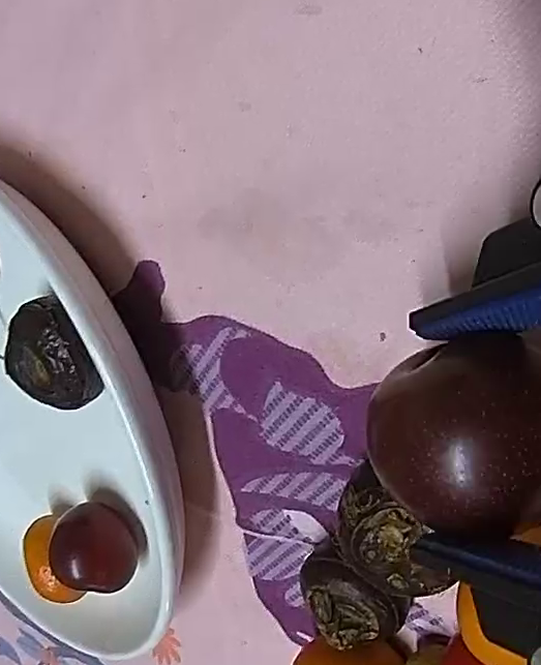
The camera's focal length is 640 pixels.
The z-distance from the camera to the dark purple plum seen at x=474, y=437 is 10.2 centimetres.
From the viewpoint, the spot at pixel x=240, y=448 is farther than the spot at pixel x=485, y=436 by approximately 10.8 centimetres.
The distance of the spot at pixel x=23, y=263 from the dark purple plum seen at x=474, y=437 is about 19.8 centimetres.
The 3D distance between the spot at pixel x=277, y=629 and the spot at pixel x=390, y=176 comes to 18.4 centimetres.
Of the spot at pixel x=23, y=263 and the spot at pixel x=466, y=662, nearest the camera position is the spot at pixel x=466, y=662.
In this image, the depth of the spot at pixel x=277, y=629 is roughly 23.8 centimetres.
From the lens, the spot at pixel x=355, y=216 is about 15.6 centimetres away.
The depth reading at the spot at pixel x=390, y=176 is 14.6 centimetres.
